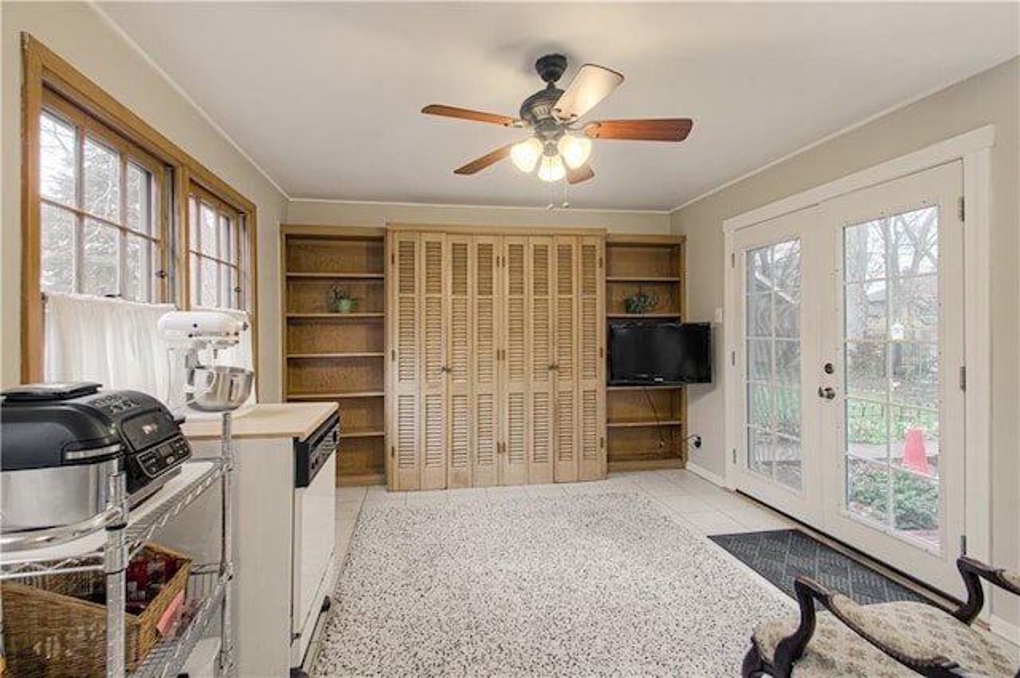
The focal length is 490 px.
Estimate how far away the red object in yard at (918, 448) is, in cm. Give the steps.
Edge pixels: (917, 427), (917, 473)
True size: about 23.4 cm
Apparent size = 473 - 427 = 46 px
Depth = focal length * true size / apparent size = 490 * 23.4 / 46 = 249.3 cm
